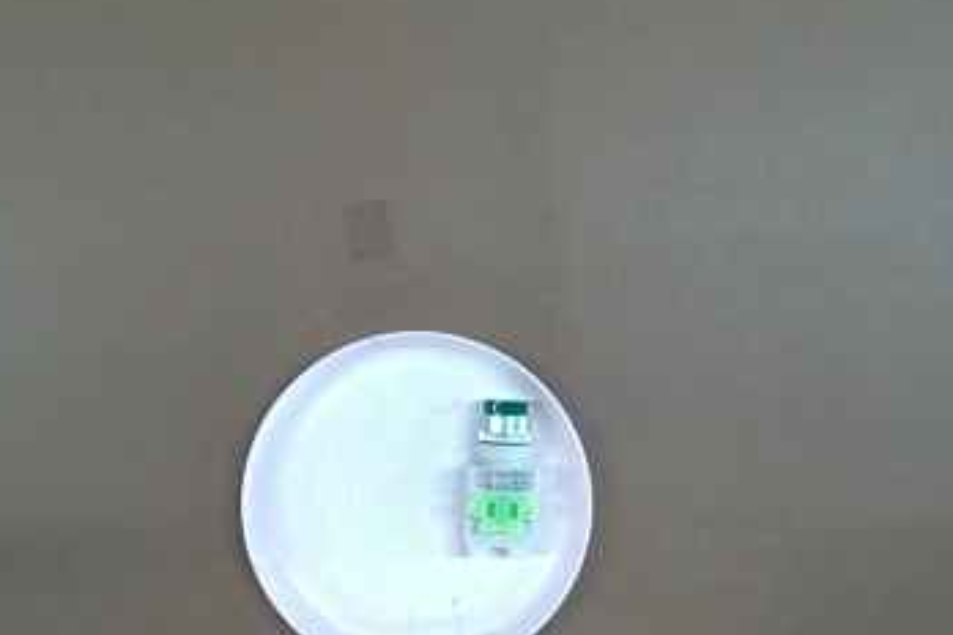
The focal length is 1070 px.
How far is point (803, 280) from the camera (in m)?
0.563
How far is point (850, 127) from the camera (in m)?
0.555
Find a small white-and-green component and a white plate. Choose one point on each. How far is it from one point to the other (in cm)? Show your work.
Small white-and-green component: at (502, 477), depth ≈ 54.5 cm
White plate: at (357, 474), depth ≈ 57.1 cm
Gap across the image ≈ 7.6 cm
Depth gap = 57.1 − 54.5 = 2.6 cm
Distance = √(gap across the image² + depth gap²) = √(7.6² + 2.6²) = 8.0 cm
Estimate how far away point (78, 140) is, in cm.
55.2
